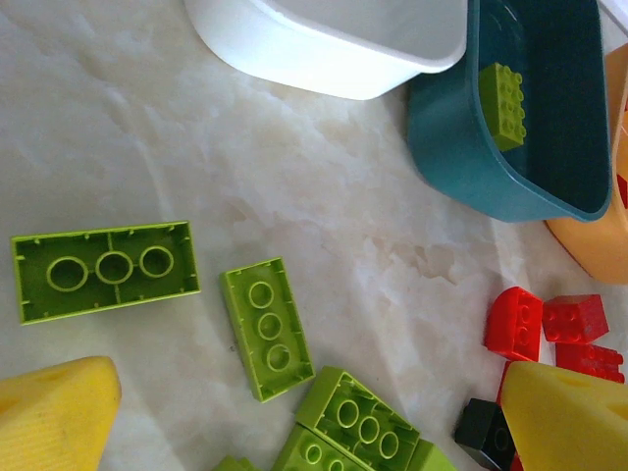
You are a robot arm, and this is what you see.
Which of the lime green plastic brick at (71, 274) or the green lego at (500, 83) could a straight wire from the camera reach only using the longer length?
the green lego
When a scanner sweeps this picture from top to bottom, does it reach the red lego at (513, 323) earlier than the green lego at (500, 83)?
no
Project the centers of the green lego at (500, 83) and the lime green plastic brick at (71, 274) onto the image's horizontal axis. Which end of the resulting interval, left or right, comes from the lime green plastic brick at (71, 274)?
left
If you tore the picture into two strips with a vertical tear separating the green lego at (500, 83) from the lime green plastic brick at (71, 274), which strip would the lime green plastic brick at (71, 274) be on, the left or right strip?
left
If the image is covered over from the bottom upward, is the lime green plastic brick at (71, 274) hidden before the green lego at (500, 83)?
yes
Hit the red lego at (513, 323) from its right side, as seen in the image: would it move toward the picture's middle?
yes
